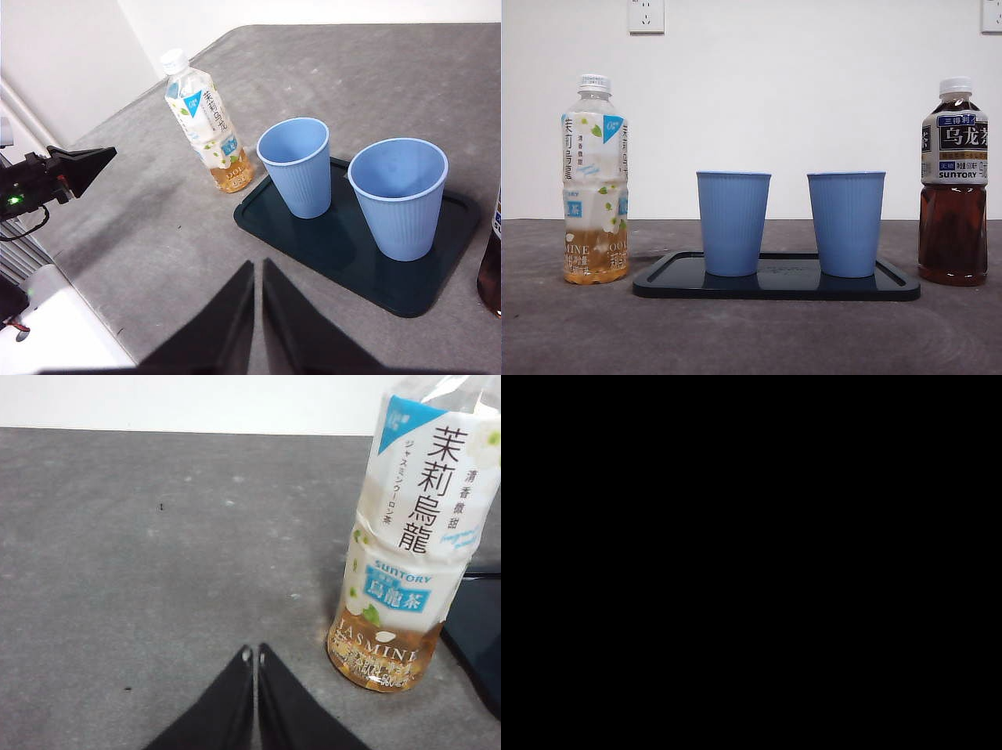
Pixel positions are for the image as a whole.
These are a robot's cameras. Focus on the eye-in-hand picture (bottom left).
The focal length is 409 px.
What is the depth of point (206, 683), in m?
0.257
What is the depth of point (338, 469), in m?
0.578
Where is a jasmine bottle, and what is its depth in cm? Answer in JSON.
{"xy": [420, 522], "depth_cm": 19.4}
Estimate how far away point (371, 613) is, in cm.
23.4
